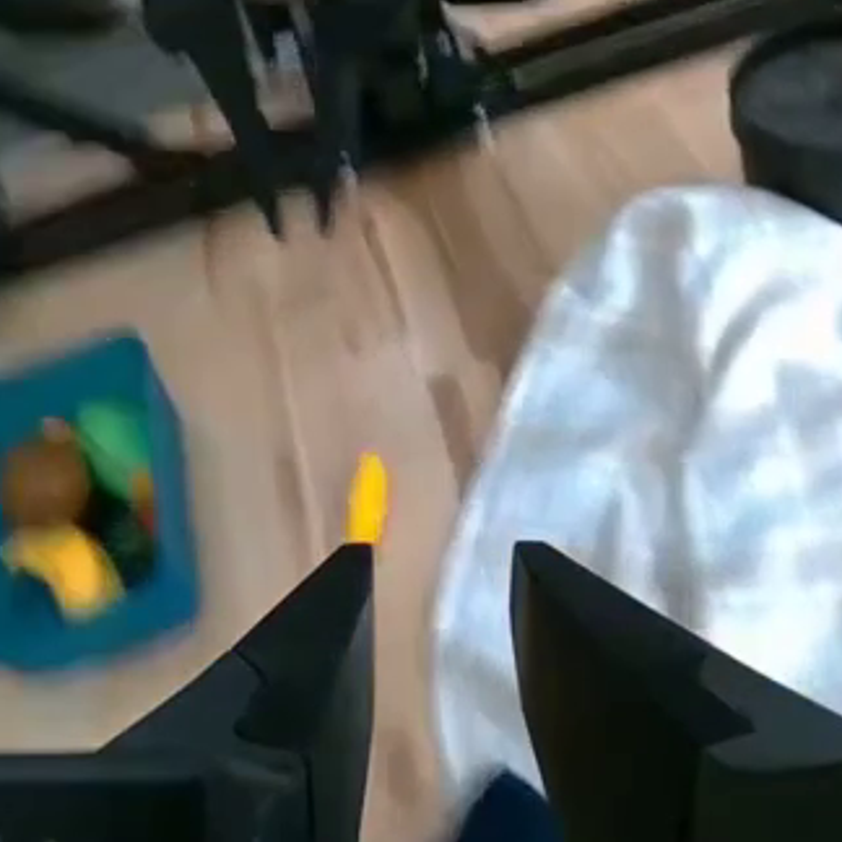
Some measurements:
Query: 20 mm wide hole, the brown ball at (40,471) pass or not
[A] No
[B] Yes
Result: [A]
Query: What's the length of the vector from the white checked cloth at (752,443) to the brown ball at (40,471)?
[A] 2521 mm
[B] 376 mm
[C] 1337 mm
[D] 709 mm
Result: [B]
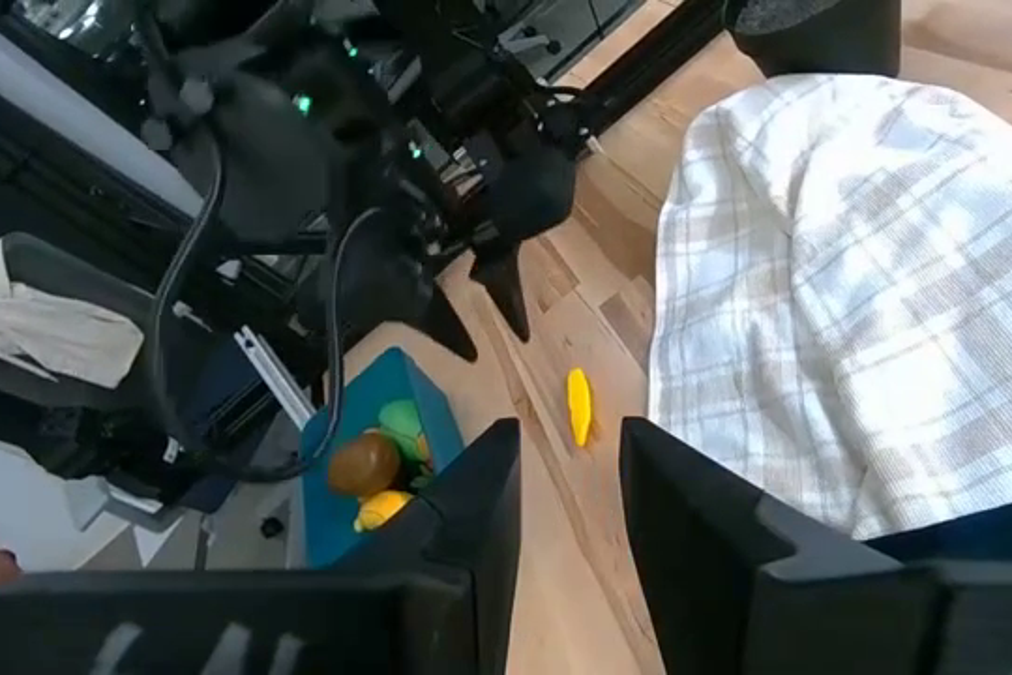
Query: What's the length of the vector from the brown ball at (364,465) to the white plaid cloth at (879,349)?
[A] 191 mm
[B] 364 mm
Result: [B]
